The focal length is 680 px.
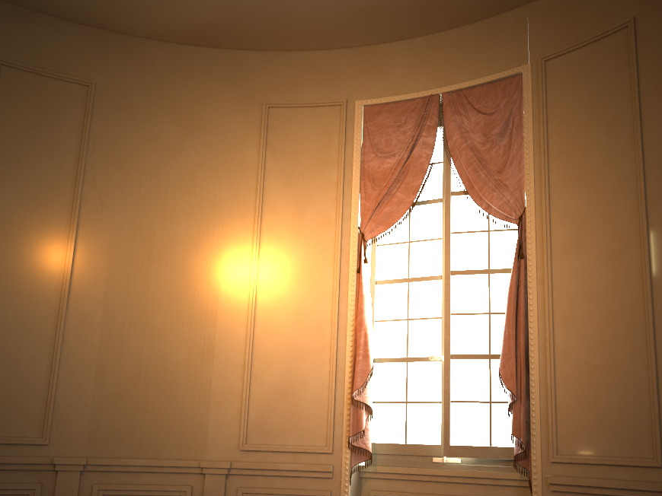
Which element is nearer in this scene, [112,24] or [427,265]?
[427,265]

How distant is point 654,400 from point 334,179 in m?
2.88

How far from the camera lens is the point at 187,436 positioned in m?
4.98

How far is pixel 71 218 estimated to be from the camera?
17.1ft

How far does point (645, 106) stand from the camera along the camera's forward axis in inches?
164

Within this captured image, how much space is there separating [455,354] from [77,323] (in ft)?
9.12

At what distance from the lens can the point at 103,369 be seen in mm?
5021

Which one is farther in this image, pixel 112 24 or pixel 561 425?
pixel 112 24

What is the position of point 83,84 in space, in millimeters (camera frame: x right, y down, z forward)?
(-1943, -1285, 5521)

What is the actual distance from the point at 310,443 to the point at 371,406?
531mm

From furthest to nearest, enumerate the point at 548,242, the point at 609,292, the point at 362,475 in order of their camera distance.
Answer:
the point at 362,475 > the point at 548,242 > the point at 609,292

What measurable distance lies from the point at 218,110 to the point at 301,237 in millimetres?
1307

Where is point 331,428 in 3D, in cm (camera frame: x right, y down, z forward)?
(0, 132, 486)

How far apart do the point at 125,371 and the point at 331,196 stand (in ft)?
6.75

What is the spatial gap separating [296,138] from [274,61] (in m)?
0.74

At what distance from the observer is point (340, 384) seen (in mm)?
4959

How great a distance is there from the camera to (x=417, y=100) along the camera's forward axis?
5392mm

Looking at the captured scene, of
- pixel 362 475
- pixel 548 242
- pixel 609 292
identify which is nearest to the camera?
pixel 609 292

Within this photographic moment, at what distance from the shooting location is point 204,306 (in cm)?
525

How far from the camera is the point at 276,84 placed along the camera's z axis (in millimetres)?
5770

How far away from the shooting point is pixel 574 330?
419 cm

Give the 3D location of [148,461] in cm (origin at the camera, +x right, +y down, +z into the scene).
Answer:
(-132, 154, 486)

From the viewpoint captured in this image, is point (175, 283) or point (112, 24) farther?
point (112, 24)
